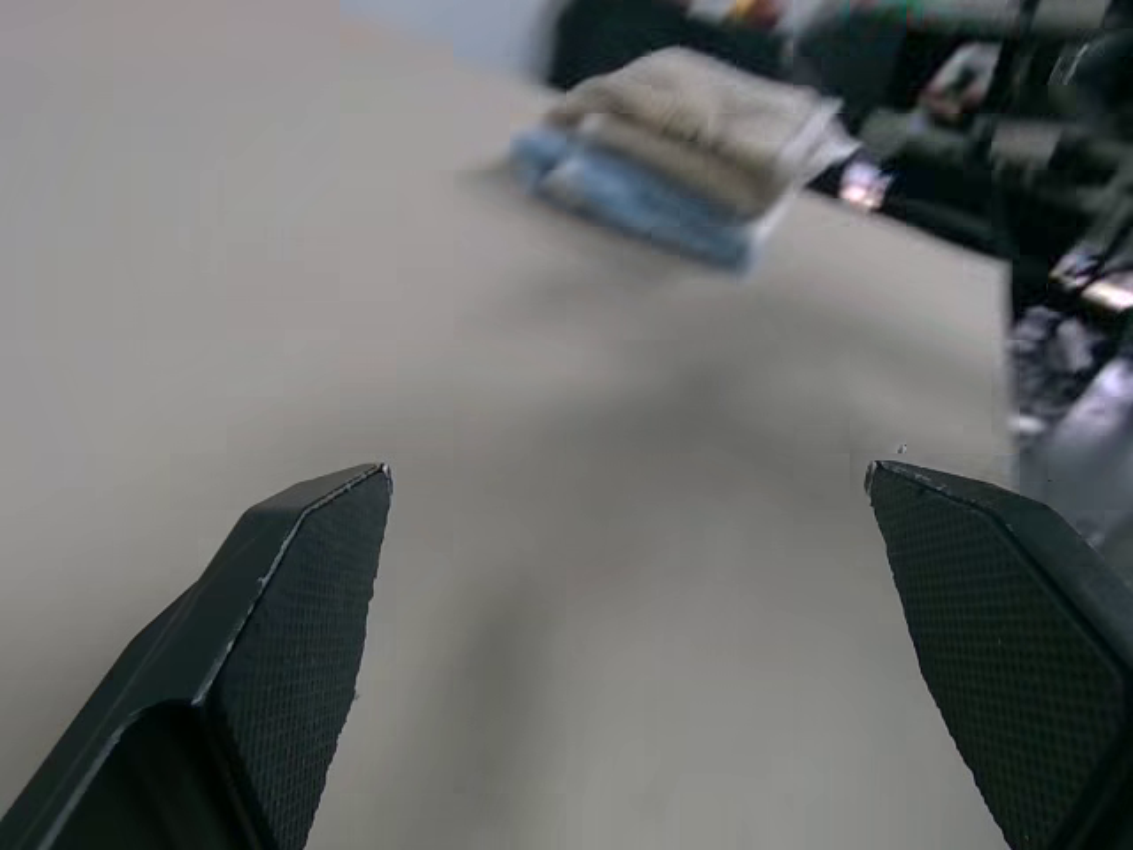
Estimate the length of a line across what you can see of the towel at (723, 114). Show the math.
True span: about 14.2 cm
Endpoints: (591, 79), (821, 140)
Span in the image = sqrt((821 - 591)^2 + (140 - 79)^2) = 238 px
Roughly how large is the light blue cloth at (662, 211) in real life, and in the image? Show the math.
True span: about 16.3 cm
Endpoints: (511, 146), (752, 250)
Span in the image = sqrt((752 - 511)^2 + (250 - 146)^2) = 262 px
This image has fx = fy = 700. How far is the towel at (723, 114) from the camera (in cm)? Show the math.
Depth = focal length * true span / span in the image = 700 * 14.2 / 238 = 41.8 cm
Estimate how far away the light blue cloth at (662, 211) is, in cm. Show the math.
Depth = focal length * true span / span in the image = 700 * 16.3 / 262 = 43.5 cm
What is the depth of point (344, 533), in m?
0.084
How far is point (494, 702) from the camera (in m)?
0.145
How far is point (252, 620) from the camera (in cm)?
6.2
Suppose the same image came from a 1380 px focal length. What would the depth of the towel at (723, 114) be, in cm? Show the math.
Depth = focal length * true span / span in the image = 1380 * 14.2 / 238 = 82.3 cm
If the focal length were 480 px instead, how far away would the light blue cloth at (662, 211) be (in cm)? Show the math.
Depth = focal length * true span / span in the image = 480 * 16.3 / 262 = 29.9 cm
